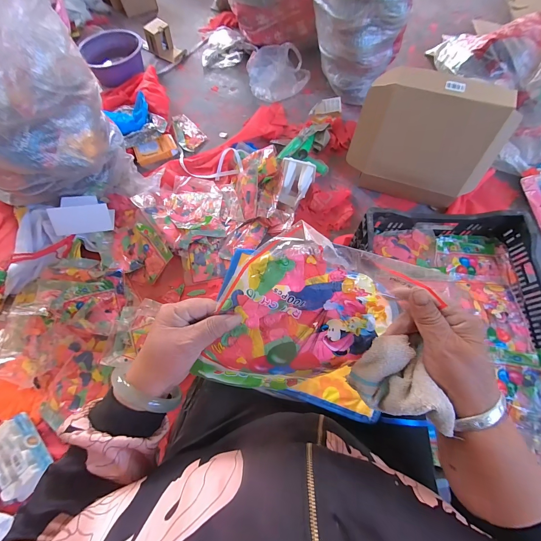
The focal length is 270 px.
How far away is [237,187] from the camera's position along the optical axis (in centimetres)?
99.4

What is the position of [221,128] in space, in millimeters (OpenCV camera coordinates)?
(-212, -616, 1180)

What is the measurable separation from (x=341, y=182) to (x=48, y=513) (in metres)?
1.09

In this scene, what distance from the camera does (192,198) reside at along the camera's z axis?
1.00 m

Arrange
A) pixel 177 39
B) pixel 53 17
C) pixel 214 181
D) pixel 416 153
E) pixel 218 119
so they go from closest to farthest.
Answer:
1. pixel 53 17
2. pixel 416 153
3. pixel 214 181
4. pixel 218 119
5. pixel 177 39

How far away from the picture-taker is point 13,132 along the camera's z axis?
0.68 metres

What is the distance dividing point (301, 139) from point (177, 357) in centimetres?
99.1

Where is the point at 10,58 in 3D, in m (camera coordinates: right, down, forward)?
(-0.576, -0.469, 0.598)

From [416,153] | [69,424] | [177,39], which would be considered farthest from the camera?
[177,39]

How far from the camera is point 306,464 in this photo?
217 mm

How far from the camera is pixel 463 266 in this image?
714 millimetres

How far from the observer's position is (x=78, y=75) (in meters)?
0.75

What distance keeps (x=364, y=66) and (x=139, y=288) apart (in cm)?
120.1

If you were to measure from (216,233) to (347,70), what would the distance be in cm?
86.5

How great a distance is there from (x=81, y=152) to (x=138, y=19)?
4.304 feet

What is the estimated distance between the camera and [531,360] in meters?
0.59

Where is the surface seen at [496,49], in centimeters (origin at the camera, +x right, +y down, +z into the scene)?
(90.3, -88.2, 109.2)

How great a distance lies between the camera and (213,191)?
3.374 ft

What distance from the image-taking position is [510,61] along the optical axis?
1.11 metres

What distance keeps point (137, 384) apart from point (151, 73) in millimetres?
1328

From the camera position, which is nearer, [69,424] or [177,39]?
[69,424]

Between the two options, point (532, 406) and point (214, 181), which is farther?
point (214, 181)

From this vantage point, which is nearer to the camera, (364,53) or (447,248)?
(447,248)
